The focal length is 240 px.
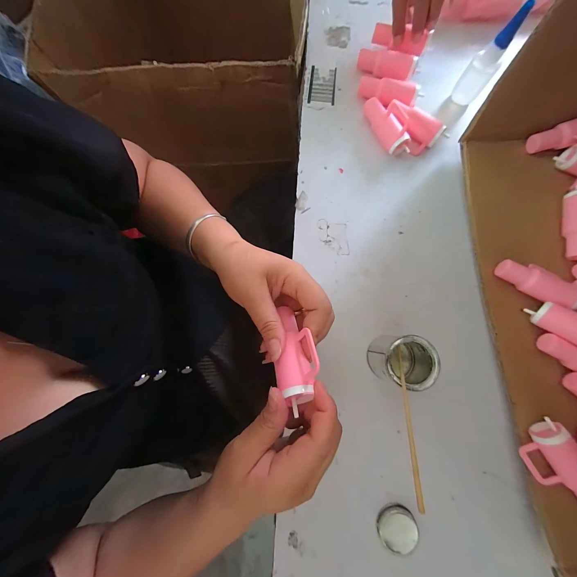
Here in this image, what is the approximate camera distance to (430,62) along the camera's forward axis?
1.231 feet

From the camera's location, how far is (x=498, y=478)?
0.266m

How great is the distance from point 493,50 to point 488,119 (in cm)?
7.3

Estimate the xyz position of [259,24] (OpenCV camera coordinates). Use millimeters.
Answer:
(-84, -764, 706)

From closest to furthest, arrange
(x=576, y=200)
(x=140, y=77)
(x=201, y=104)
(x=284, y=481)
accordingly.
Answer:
1. (x=284, y=481)
2. (x=576, y=200)
3. (x=140, y=77)
4. (x=201, y=104)

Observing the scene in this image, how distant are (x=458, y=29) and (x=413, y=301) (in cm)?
44.6

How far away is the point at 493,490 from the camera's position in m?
0.263

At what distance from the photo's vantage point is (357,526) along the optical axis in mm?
259

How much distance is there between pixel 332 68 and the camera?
0.376 meters

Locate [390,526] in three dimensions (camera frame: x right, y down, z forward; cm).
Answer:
(10.5, 24.6, 25.2)

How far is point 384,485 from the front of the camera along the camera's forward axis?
0.880ft

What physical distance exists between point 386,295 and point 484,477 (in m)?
0.224

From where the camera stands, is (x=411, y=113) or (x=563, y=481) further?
(x=411, y=113)

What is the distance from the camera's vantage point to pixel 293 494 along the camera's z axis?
0.536 ft

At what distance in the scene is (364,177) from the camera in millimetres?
344

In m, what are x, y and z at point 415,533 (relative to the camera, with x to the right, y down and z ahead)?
(0.129, 0.248, 0.247)

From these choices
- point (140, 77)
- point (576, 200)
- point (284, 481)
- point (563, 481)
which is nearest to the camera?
point (284, 481)

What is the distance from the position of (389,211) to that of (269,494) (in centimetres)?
33.1

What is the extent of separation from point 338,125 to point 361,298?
0.837 feet

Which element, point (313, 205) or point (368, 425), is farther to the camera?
point (313, 205)

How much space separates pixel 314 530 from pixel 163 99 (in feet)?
2.107

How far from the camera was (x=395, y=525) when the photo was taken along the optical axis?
0.825 feet

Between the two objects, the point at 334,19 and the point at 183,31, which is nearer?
the point at 334,19
